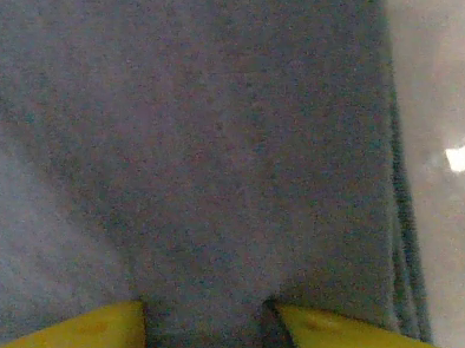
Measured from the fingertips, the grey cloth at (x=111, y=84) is 5.2 cm away.
